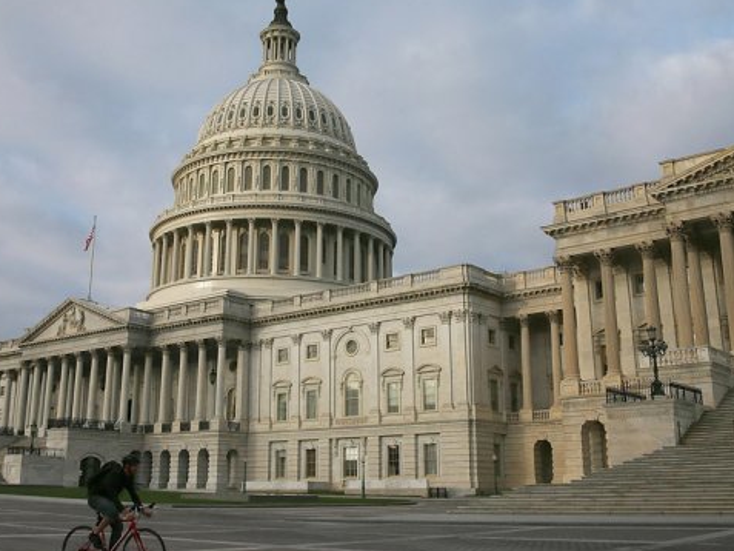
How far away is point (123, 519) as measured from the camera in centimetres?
1293

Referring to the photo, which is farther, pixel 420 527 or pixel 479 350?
pixel 479 350

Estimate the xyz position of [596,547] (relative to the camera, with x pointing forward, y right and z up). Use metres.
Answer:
(18.13, 4.86, -5.76)

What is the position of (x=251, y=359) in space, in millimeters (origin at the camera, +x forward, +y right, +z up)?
(78655, -10680, -7773)

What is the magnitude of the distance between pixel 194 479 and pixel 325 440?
12.9m

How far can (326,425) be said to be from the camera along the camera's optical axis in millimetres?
71048

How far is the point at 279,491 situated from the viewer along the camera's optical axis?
222 ft

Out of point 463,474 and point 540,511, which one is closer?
point 540,511

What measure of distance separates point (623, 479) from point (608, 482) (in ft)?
1.93

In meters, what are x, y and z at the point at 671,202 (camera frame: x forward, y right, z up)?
(50.21, 17.72, 4.24)

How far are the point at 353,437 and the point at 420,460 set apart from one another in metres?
6.94

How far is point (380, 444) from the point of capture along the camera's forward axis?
67695 mm

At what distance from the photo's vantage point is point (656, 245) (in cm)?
5239

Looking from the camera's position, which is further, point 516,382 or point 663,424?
point 516,382

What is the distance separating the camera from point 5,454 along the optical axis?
75.3 meters

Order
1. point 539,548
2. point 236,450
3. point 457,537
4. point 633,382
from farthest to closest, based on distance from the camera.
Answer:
point 236,450, point 633,382, point 457,537, point 539,548

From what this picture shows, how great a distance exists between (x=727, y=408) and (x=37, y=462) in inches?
2149

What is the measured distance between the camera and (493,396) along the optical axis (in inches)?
2602

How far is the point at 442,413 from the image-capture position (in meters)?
64.1

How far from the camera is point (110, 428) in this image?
256ft

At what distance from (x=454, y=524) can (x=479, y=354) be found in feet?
124

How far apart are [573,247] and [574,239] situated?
0.51 metres

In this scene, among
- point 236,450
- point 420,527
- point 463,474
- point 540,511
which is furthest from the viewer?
point 236,450
